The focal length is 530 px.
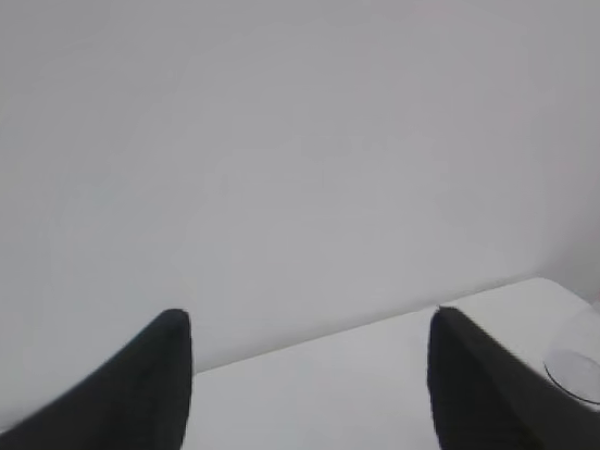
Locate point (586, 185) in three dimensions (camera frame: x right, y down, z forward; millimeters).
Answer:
(425, -59, 798)

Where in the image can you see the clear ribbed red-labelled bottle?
[596,347]

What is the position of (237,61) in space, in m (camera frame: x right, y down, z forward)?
(-0.053, -0.139, 0.452)

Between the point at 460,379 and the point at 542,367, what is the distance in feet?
2.183

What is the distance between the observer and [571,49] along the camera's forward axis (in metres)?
0.641

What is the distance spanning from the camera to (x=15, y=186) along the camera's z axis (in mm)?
417

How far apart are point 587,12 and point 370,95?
0.307 m

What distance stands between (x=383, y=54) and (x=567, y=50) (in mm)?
272

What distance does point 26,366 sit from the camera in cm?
50.1

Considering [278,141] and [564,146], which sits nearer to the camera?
[278,141]

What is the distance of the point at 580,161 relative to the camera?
0.762 meters

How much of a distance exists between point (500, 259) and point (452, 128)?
10.53 inches

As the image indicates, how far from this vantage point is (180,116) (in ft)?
1.477

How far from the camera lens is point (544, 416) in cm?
7.6

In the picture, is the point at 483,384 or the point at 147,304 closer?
the point at 483,384

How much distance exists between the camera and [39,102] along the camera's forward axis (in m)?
0.395

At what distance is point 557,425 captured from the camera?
7.4 centimetres

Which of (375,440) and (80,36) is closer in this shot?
(80,36)
